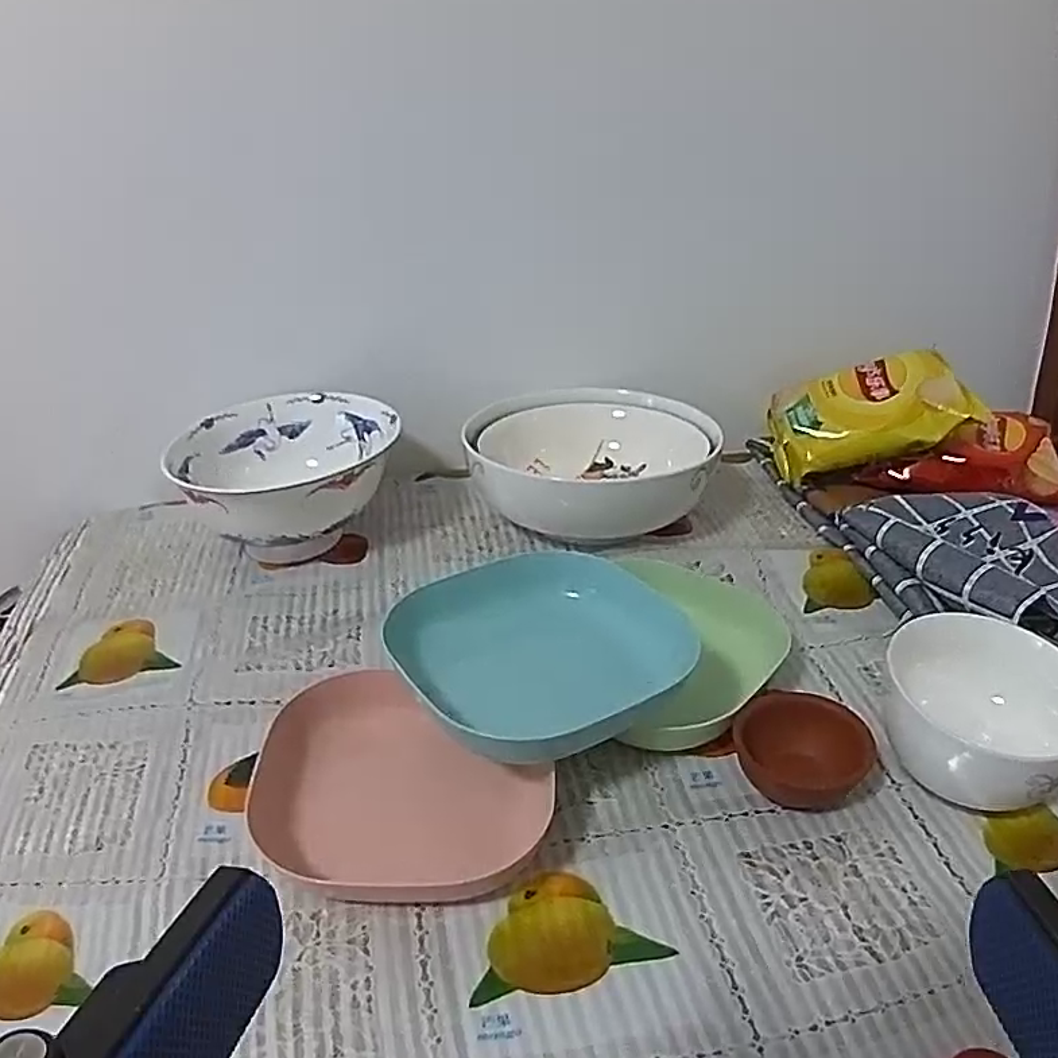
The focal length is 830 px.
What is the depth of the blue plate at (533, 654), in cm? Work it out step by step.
Actual size ≈ 14.1 cm
Edges: (418, 694), (680, 610)
Size in pixels = √((680 - 418)² + (694 - 610)²) = 275 px
Distance from the camera = focal length × actual size / size in pixels = 830 × 14.1 / 275 = 42.6 cm
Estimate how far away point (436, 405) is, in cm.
67.6
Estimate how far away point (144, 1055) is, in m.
0.069
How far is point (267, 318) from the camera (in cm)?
59.1
